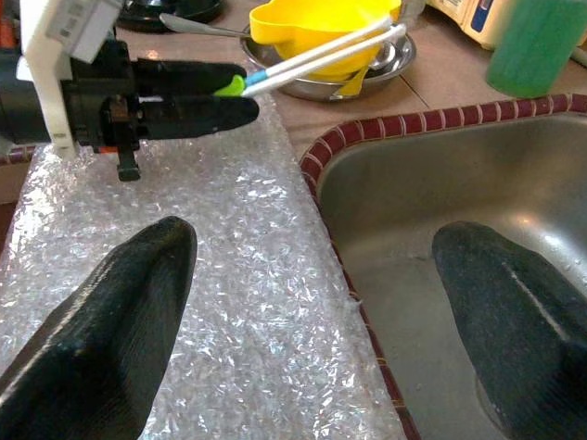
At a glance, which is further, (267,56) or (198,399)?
(267,56)

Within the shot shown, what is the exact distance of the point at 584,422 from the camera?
5.6 centimetres

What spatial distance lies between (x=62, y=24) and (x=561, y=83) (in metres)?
0.413

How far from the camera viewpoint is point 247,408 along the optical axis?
0.146 m

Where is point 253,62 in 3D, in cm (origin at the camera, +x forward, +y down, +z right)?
(32.6, -13.9, -3.5)

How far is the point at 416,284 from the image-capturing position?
39.2 cm

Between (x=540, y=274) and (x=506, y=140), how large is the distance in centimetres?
33.6

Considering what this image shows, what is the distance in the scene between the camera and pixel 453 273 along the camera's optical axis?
9.1cm

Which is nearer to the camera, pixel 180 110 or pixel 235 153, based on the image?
pixel 180 110

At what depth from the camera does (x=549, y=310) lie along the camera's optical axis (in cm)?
6.2

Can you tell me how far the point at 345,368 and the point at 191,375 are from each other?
0.064 metres

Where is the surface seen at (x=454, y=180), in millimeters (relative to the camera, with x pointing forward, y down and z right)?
(374, -40, 162)

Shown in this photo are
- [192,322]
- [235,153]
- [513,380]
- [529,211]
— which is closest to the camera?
[513,380]

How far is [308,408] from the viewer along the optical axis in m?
0.144

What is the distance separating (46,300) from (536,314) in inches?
7.97

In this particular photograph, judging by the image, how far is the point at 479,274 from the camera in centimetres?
7.9

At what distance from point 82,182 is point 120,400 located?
21.4cm

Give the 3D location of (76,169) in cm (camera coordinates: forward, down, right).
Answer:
(24.7, -3.4, -14.5)

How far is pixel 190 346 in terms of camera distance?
164mm

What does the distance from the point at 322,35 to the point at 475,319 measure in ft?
0.879

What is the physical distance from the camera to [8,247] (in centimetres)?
20.5

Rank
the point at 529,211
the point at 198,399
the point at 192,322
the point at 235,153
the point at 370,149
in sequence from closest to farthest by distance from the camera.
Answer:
1. the point at 198,399
2. the point at 192,322
3. the point at 235,153
4. the point at 370,149
5. the point at 529,211

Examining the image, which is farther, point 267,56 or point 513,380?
point 267,56
